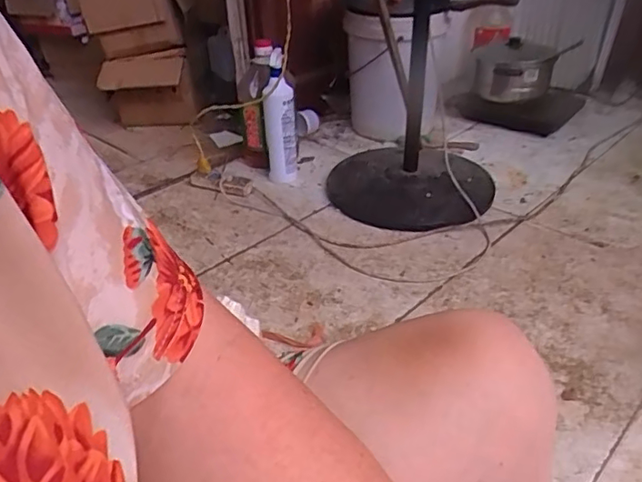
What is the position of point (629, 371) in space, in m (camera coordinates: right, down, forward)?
(0.521, 0.220, 0.930)

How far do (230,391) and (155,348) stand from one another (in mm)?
39

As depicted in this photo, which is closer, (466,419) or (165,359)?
(165,359)

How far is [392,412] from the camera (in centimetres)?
29.8

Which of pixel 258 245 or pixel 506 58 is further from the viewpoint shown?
pixel 506 58

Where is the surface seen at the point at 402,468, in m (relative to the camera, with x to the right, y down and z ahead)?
(0.043, 0.119, 0.288)

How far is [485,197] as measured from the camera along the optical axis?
1.422 m

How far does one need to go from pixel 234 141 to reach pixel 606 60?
1.301m

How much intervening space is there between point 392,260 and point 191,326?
100.9cm

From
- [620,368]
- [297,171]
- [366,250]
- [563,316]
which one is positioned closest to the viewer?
[620,368]

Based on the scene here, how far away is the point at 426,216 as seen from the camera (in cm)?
134.4

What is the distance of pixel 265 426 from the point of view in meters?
0.239

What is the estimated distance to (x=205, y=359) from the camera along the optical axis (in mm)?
245

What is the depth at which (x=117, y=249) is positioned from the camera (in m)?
0.210

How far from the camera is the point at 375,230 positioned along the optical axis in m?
1.346

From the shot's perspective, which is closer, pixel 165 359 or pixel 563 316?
pixel 165 359

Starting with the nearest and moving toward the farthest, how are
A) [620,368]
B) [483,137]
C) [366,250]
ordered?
[620,368], [366,250], [483,137]

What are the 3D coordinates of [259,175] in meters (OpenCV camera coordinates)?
(-0.187, -0.198, 1.680)

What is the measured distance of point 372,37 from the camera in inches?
65.79

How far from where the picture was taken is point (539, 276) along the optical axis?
1169 millimetres

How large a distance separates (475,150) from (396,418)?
1.506 meters

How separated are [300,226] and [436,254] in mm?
346

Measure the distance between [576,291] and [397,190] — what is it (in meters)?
0.511
